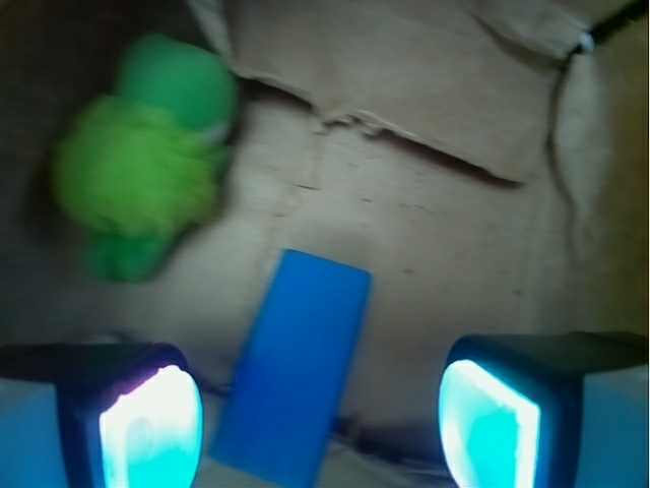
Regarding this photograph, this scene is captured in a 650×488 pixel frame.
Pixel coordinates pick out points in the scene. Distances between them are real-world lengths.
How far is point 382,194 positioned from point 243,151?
61 millimetres

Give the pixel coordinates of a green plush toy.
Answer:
[143,167]

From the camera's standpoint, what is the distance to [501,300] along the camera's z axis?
0.129 meters

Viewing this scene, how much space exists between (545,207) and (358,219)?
0.254 feet

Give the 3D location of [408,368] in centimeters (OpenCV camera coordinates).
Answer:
(3.9, 4.6, 12.7)

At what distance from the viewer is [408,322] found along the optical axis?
0.425 ft

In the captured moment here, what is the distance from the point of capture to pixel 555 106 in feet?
0.434

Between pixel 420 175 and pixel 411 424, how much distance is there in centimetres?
9.8

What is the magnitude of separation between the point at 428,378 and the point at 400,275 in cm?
4.1

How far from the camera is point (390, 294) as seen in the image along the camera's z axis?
0.131m

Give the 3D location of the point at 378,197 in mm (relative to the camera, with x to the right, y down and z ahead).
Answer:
(28, -21, 136)

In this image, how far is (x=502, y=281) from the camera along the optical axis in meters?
0.130

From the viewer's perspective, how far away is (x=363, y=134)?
0.140 metres

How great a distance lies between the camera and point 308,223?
13.6 centimetres

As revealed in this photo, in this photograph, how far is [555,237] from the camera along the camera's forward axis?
5.13 inches

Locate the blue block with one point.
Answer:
(294, 366)
